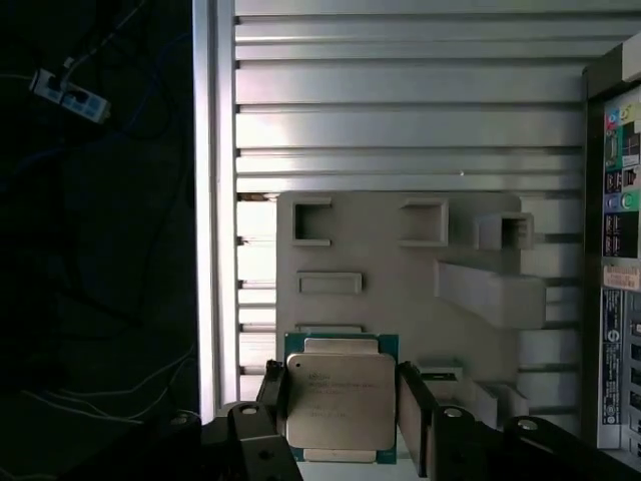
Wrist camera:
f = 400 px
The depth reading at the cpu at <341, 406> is 152 mm.
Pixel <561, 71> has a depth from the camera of 350 mm.
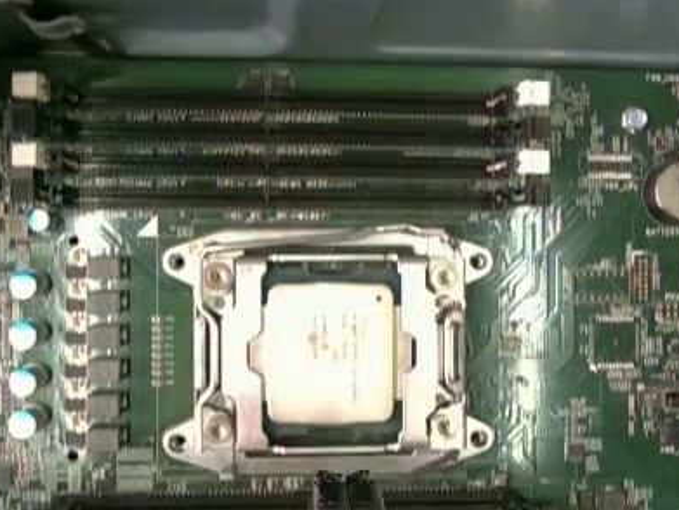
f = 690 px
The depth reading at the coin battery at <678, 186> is 225 mm.
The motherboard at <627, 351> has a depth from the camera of 228 mm.
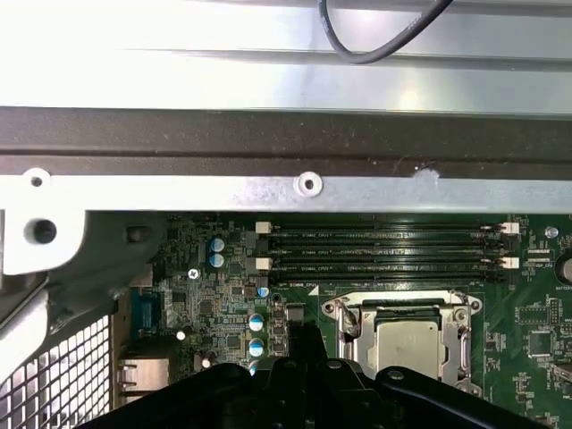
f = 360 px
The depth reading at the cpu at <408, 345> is 216 mm.
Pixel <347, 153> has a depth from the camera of 68 mm.
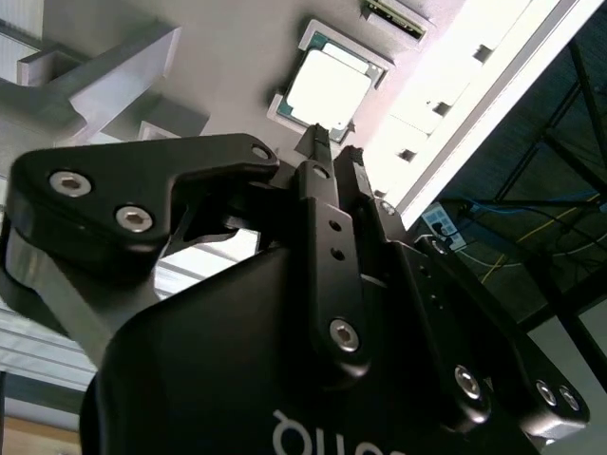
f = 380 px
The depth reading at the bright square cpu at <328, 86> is 228 mm.
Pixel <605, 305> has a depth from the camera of 1065 mm.
